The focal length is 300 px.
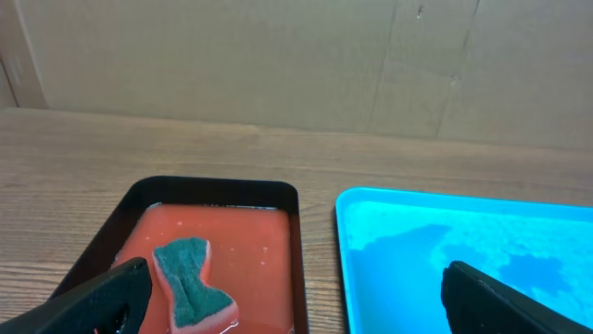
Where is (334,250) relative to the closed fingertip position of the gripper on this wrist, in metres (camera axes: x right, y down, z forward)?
(0.042, 0.057, 0.238)

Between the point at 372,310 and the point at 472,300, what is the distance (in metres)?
0.21

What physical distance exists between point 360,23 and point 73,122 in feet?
1.84

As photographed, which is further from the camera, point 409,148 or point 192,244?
point 409,148

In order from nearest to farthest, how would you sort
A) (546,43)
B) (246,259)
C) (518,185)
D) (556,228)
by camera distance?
(246,259) < (556,228) < (518,185) < (546,43)

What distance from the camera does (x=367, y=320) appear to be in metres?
0.26

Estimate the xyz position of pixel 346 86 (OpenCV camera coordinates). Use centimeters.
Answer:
(9.7, -15.8, 58.7)

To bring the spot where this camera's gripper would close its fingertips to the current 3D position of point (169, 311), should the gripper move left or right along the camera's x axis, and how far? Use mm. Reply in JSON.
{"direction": "left", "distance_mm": 98}

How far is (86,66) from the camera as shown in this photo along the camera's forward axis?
22.56 inches

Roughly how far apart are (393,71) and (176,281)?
0.51 m

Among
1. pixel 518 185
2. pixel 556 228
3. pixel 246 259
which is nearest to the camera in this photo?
pixel 246 259

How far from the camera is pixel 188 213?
35.6 cm

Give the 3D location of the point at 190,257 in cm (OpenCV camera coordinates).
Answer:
(-9.5, 8.0, 26.7)

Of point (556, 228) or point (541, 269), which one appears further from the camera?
point (556, 228)

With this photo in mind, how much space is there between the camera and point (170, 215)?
34.9 centimetres

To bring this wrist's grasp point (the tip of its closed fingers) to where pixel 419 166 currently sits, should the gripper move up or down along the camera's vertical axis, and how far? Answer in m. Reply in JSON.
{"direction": "up", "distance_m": 0.036}

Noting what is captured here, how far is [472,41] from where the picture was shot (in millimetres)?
545

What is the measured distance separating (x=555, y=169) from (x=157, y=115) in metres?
0.78

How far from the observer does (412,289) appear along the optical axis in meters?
0.29

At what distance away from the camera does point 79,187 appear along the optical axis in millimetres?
390

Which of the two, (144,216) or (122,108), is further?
(122,108)

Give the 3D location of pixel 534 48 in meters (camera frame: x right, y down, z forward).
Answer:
(0.436, -0.219, 0.549)

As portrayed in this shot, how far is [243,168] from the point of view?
465 mm

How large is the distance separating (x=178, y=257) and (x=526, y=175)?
1.874 ft

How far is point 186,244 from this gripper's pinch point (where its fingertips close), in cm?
21.1

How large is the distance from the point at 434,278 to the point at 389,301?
61 millimetres

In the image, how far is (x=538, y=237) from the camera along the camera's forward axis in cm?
37.5
